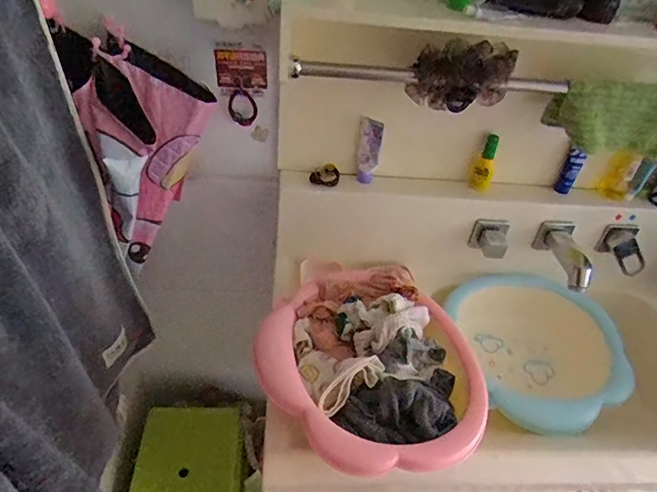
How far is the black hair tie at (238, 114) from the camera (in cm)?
72.1
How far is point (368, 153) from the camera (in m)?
0.752
